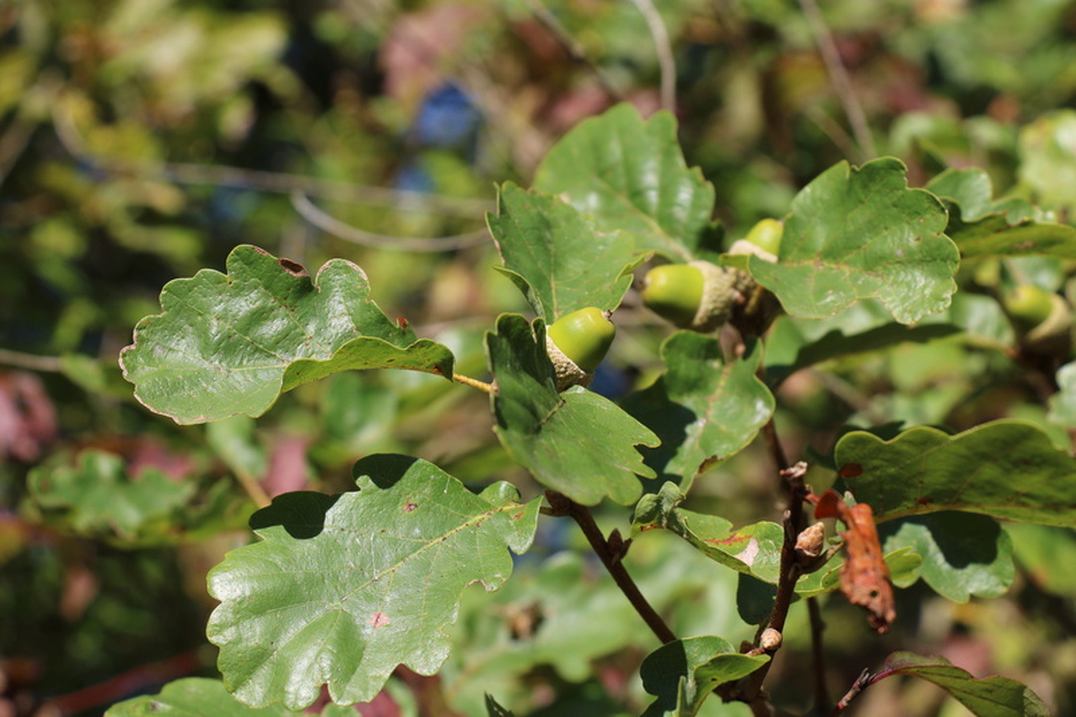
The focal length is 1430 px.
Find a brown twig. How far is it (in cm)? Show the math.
Pixel: (787, 569)
Endpoints: (755, 709), (771, 421)
Span in pixels = sqrt((771 - 755)^2 + (709 - 421)^2) = 288 px
Actual span: about 5.4 cm
Distance from the camera = focal length * actual span / span in pixels = 1430 * 5.4 / 288 = 26.8 cm
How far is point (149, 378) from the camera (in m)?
0.278
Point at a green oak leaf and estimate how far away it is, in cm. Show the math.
Pixel: (358, 581)
Endpoints: (221, 659), (517, 493)
Span in pixels = sqrt((517 - 221)^2 + (659 - 493)^2) = 339 px
Actual span: about 6.6 cm
Distance from the camera = focal length * actual span / span in pixels = 1430 * 6.6 / 339 = 27.8 cm
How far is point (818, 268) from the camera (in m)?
0.309
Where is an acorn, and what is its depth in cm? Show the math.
Pixel: (692, 295)
Endpoints: (643, 287), (741, 300)
Span in pixels = sqrt((741 - 643)^2 + (300 - 287)^2) = 99 px
Actual span: about 2.2 cm
Distance from the camera = focal length * actual span / span in pixels = 1430 * 2.2 / 99 = 31.8 cm
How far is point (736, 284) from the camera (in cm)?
32.7
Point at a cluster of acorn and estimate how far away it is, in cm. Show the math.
Pixel: (667, 300)
Endpoints: (552, 359), (778, 246)
Span in pixels = sqrt((778 - 552)^2 + (359 - 246)^2) = 253 px
Actual span: about 5.7 cm
Distance from the camera = focal length * actual span / span in pixels = 1430 * 5.7 / 253 = 32.2 cm
